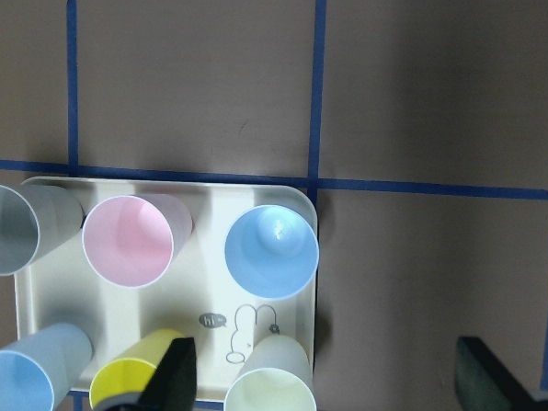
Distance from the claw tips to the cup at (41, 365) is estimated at 32.5 cm.
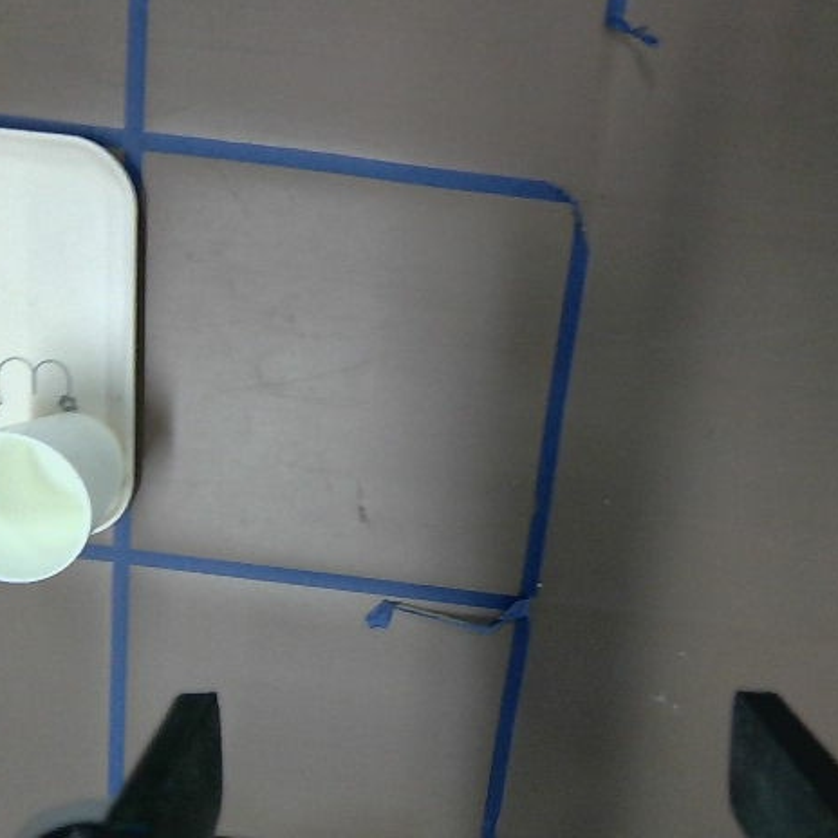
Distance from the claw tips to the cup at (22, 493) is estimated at 39.1 cm.
